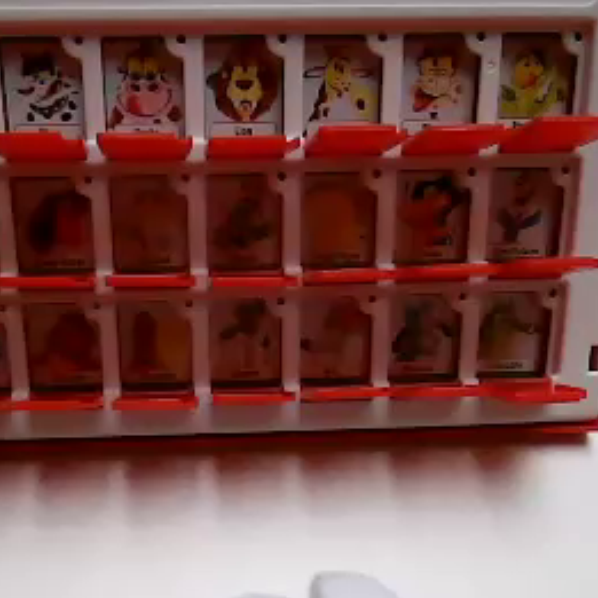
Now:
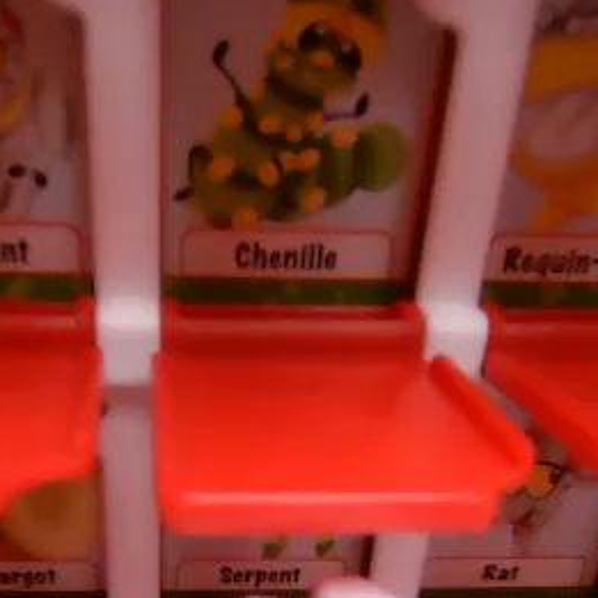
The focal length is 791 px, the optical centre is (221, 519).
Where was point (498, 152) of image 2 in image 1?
[298, 223]
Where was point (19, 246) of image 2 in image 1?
[167, 258]
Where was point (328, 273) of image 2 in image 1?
[257, 262]
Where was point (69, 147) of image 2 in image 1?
[182, 230]
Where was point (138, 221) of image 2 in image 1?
[201, 245]
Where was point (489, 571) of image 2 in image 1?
[327, 370]
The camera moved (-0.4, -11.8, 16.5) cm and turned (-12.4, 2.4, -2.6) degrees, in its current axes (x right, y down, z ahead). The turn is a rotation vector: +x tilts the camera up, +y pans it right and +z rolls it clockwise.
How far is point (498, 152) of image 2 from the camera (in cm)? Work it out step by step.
Match in image 1: (298, 223)
Lens distortion: small
Without the rotation = (298, 223) rotated by (12.4, -2.4, 2.6) degrees = (290, 12)
Parallax in x = 290 - 498 = -208 px
Pixels from centre = 290 - 221 = 69 px
Depth = (focal length * move right - pixels from centre * move ahead) / parallax = (791 * (-0.4) - 69 * 16.5) / (-208) = (-316.4 - 1138.5) / (-208) = -1454.9 / (-208) = 7.0 cm
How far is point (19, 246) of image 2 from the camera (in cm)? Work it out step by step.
Match in image 1: (167, 258)
Lens distortion: small
Without the rotation = (167, 258) rotated by (12.4, -2.4, 2.6) degrees = (143, 45)
Parallax in y = 45 - 246 = -201 px
Pixels from centre = 45 - 519 = -474 px
Depth = (focal length * move down - pixels from centre * move ahead) / parallax = (791 * (-11.8) - (-474) * 16.5) / (-201) = (-9333.8 - (-7821)) / (-201) = -1512.8 / (-201) = 7.5 cm
